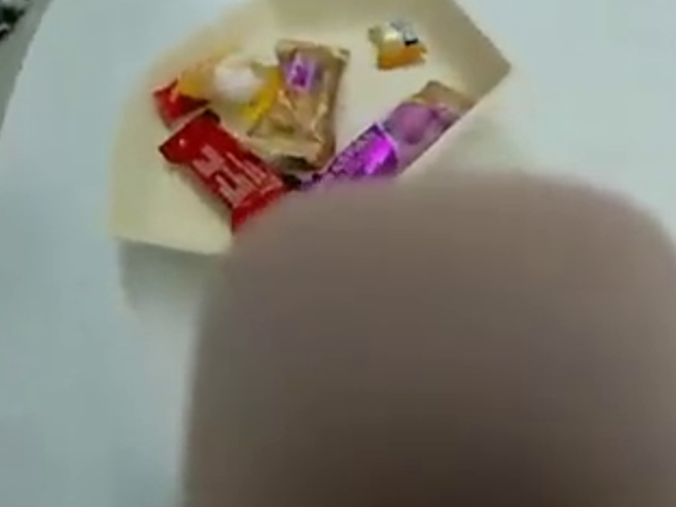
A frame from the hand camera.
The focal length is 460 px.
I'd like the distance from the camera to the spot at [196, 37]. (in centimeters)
I'd say 26.0 cm.
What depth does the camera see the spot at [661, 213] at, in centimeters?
Maybe 12.7 cm.
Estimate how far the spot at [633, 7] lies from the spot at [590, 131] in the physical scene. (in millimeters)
Best guess: 132 mm.
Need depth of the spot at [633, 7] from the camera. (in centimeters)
Roughly 21.7 cm from the viewpoint.
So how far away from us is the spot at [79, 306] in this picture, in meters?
0.216 m from the camera.
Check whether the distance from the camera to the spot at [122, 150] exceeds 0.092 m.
yes
